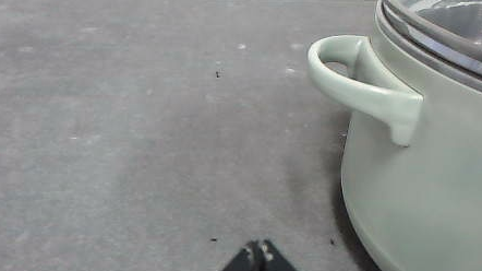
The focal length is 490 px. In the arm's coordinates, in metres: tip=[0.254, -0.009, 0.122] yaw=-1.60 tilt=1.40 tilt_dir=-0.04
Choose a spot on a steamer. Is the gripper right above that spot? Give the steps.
Steamer: pixel (480, 199)
Spot straight below the gripper: below the image
Offset right in the image: about 0.086 m
Offset up in the image: about 0.057 m
Image right, in the arm's axes = (cos(yaw), sin(yaw)) = (cos(-1.60), sin(-1.60)) = (-0.029, -1.000)
Image up, in the arm's axes = (-sin(yaw), cos(yaw)) = (1.000, -0.029)
Move = offset right * image right + offset up * image up = 0.086 * (-0.029, -1.000) + 0.057 * (1.000, -0.029) = (0.055, -0.088) m
Target = tip + move = (0.254, -0.009) + (0.055, -0.088) = (0.309, -0.097) m
Distance to move = sqrt(0.055^2 + (-0.088)^2) = 0.104 m
Lined up (within 0.02 m)? 0.104 >= 0.02, so no
